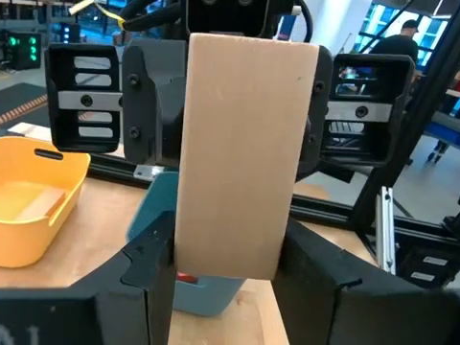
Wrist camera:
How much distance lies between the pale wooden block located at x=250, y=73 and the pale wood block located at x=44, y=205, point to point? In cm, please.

Approximately 45.0 cm.

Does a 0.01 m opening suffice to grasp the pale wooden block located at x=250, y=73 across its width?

no

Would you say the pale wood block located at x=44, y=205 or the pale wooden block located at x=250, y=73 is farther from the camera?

My answer is the pale wood block.

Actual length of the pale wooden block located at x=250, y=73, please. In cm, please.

Somewhere around 6.3 cm.

